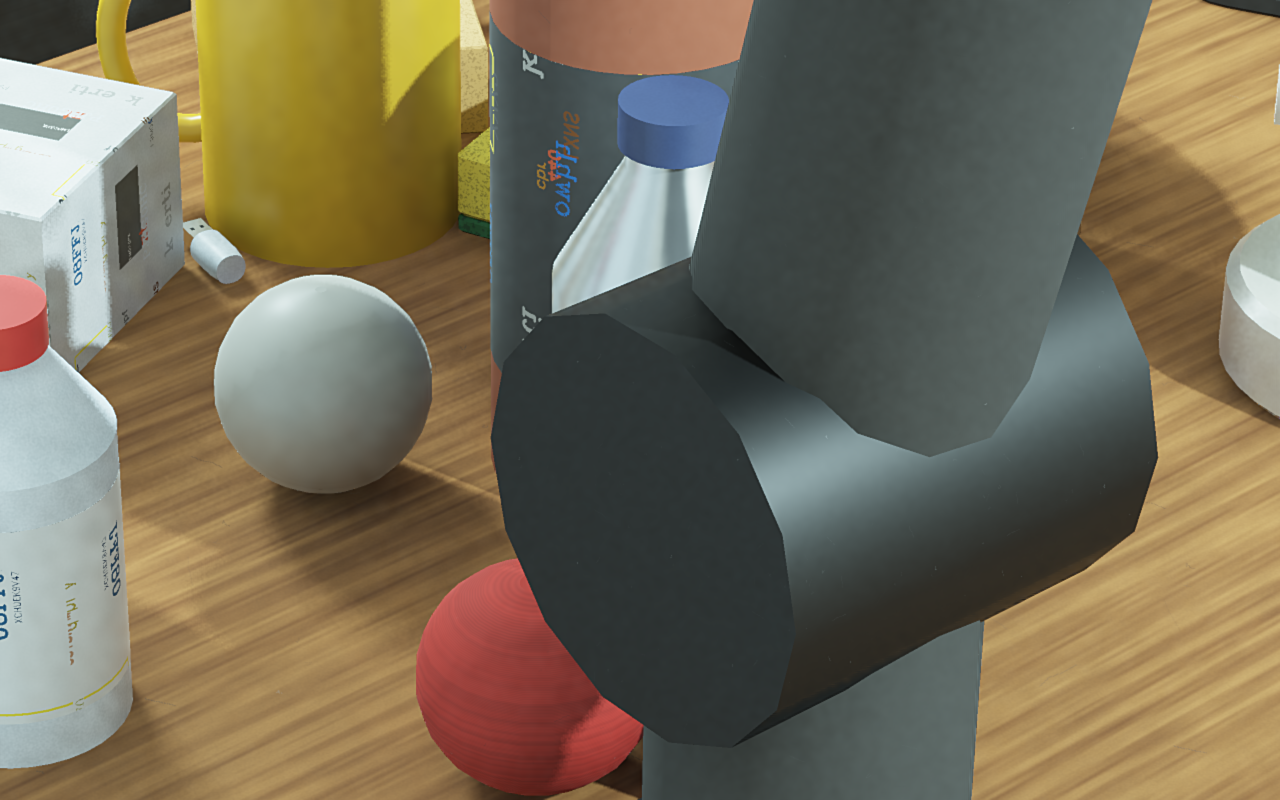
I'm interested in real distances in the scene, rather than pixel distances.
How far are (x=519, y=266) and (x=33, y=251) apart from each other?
6.51 inches

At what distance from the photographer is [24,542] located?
1.098 m

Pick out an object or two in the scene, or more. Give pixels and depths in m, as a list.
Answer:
- ball [323, 384]: 1.216 m

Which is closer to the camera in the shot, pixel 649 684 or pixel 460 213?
pixel 649 684

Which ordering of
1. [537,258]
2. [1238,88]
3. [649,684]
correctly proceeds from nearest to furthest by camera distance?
[649,684], [537,258], [1238,88]

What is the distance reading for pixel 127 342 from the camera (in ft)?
4.377

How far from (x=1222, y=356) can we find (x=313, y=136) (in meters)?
0.307

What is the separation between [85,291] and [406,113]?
12.7 centimetres

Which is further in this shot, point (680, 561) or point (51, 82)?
point (51, 82)

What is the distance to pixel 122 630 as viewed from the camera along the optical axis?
44.96 inches

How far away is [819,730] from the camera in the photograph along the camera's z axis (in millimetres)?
947

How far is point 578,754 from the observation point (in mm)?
1100

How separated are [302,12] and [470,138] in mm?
143

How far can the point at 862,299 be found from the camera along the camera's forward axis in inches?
34.33

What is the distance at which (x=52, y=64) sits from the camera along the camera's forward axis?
150.4cm

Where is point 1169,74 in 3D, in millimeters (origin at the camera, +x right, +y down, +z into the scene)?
(196, -120, 1512)

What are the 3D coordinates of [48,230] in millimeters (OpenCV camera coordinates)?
(-184, -53, 1274)

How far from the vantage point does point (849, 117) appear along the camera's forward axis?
2.770 feet
